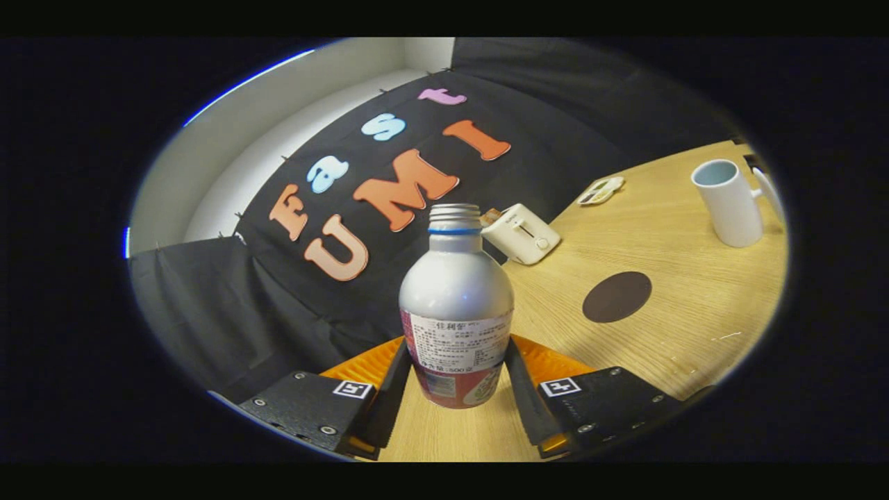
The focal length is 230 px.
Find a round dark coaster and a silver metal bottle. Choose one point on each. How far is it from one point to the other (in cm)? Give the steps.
Round dark coaster: at (617, 296), depth ≈ 23.4 cm
Silver metal bottle: at (456, 292), depth ≈ 10.0 cm
Gap in the image plane ≈ 21.8 cm
Depth gap = 23.4 − 10.0 = 13.4 cm
Straight-line distance = √(gap in the image plane² + depth gap²) = √(21.8² + 13.4²) = 25.6 cm
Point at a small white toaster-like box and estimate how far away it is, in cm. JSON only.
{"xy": [522, 234], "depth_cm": 55.4}
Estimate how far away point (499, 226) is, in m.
0.571
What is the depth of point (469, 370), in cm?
10.8
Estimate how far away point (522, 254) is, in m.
0.568
